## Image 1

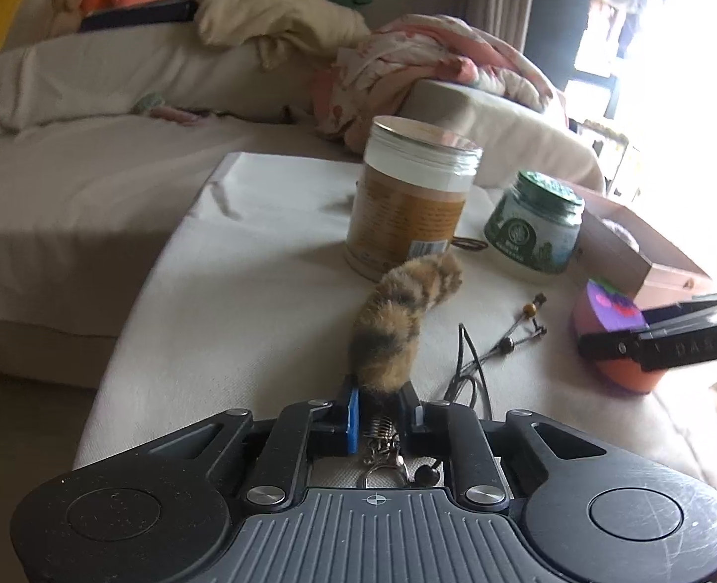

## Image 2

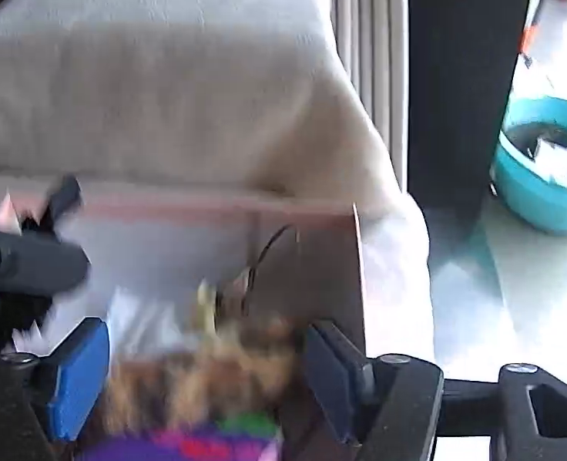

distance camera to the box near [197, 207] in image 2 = 30.3 cm
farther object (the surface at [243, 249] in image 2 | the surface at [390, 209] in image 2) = The surface at [390, 209] in image 2
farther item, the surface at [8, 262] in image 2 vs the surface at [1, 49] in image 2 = The surface at [1, 49] in image 2
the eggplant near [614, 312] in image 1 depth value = 23.2 cm
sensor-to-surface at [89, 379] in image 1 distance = 55.6 cm
